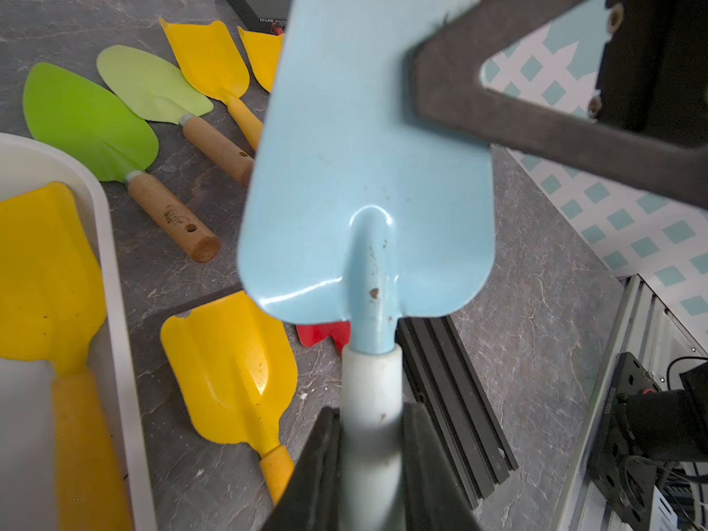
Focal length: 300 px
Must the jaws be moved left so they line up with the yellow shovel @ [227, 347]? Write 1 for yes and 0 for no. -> 1
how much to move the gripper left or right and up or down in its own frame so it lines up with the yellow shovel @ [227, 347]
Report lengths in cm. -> left 9 cm and down 5 cm
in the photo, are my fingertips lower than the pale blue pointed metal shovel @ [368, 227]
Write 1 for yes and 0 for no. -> 1
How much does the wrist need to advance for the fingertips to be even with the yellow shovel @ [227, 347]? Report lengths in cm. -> 9 cm
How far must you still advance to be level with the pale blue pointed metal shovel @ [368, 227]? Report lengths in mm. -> 14 mm
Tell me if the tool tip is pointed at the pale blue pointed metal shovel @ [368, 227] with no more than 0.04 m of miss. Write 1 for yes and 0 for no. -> 0
